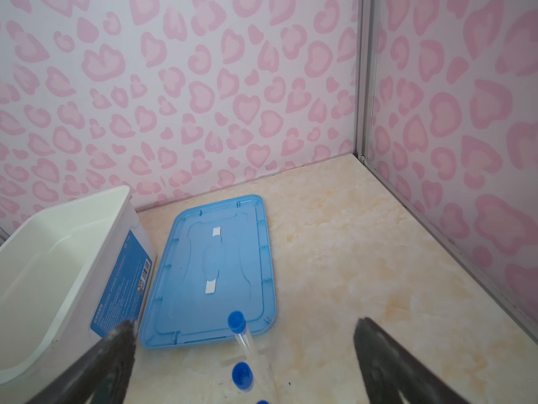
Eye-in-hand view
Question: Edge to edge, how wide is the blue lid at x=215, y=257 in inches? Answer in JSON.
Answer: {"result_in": 9.8}

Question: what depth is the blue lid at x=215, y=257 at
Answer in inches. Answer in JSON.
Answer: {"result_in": 19.1}

